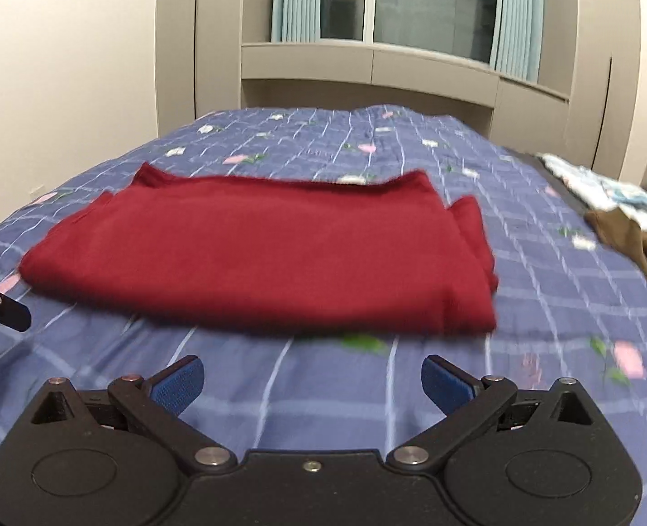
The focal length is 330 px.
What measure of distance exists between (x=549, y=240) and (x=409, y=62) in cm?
143.2

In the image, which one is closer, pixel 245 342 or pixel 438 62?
pixel 245 342

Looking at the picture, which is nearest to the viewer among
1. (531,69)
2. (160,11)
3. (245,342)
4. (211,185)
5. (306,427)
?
(306,427)

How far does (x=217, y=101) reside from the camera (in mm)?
1618

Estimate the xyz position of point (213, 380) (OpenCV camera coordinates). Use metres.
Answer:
(-0.063, 0.067, 0.180)

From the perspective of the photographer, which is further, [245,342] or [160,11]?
[160,11]

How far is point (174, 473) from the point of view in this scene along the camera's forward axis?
0.152 ft

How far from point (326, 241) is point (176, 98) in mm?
1824

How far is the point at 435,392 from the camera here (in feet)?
0.37

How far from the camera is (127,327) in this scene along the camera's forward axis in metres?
0.21

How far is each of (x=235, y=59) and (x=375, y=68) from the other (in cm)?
71.5

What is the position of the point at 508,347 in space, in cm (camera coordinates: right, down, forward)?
(12.8, 5.7, 20.4)

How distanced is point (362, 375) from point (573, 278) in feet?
0.89

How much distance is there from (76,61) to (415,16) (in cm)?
205.7

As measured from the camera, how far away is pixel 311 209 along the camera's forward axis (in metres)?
0.34

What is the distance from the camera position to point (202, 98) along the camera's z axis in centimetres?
161.5

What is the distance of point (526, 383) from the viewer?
6.99 inches

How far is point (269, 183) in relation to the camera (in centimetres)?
40.7

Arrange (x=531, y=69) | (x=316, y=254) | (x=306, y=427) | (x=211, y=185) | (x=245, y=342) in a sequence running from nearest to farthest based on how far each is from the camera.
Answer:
(x=306, y=427), (x=245, y=342), (x=316, y=254), (x=211, y=185), (x=531, y=69)

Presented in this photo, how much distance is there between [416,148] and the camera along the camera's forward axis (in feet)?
2.35

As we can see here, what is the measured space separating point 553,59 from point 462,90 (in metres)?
0.80

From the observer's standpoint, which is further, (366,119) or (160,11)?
(160,11)

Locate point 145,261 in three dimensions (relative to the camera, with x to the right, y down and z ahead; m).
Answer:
(-0.136, -0.002, 0.234)
